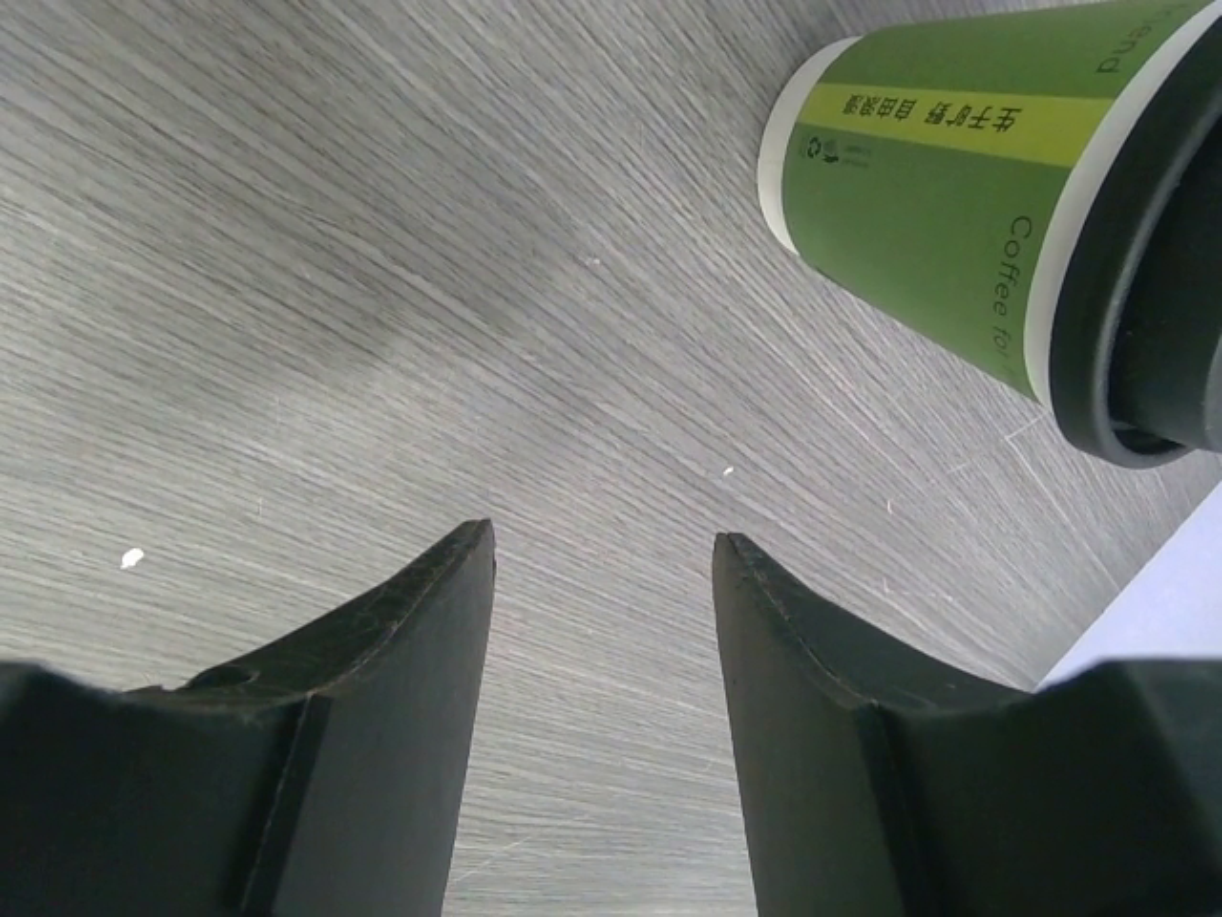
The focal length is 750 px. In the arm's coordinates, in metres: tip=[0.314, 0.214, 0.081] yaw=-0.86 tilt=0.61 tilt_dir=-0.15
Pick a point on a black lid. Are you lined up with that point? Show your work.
Black lid: at (1135, 373)
Going straight down, the gripper lands at: (488, 419)
Error right in the picture: about 0.076 m
Error up in the picture: about 0.040 m
Picture right, in the arm's axes = (cos(yaw), sin(yaw)) = (cos(-0.86), sin(-0.86)) = (0.652, -0.758)
Picture up, in the arm's axes = (-sin(yaw), cos(yaw)) = (0.758, 0.652)
Move = error right * picture right + error up * picture up = 0.076 * (0.652, -0.758) + 0.040 * (0.758, 0.652) = (0.080, -0.032) m
New position = tip + move = (0.314, 0.214) + (0.080, -0.032) = (0.394, 0.182) m
Distance to move = sqrt(0.080^2 + (-0.032)^2) = 0.086 m
Lined up (within 0.02 m)? 0.086 >= 0.02, so no
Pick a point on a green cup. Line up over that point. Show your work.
Green cup: at (1003, 180)
Going straight down, the gripper lands at: (488, 419)
Error right in the picture: about 0.072 m
Error up in the picture: about 0.068 m
Picture right, in the arm's axes = (cos(yaw), sin(yaw)) = (cos(-0.86), sin(-0.86)) = (0.652, -0.758)
Picture up, in the arm's axes = (-sin(yaw), cos(yaw)) = (0.758, 0.652)
Move = error right * picture right + error up * picture up = 0.072 * (0.652, -0.758) + 0.068 * (0.758, 0.652) = (0.098, -0.010) m
New position = tip + move = (0.314, 0.214) + (0.098, -0.010) = (0.412, 0.204) m
Distance to move = sqrt(0.098^2 + (-0.010)^2) = 0.099 m
Lined up before moving (within 0.02 m)? 0.099 >= 0.02, so no
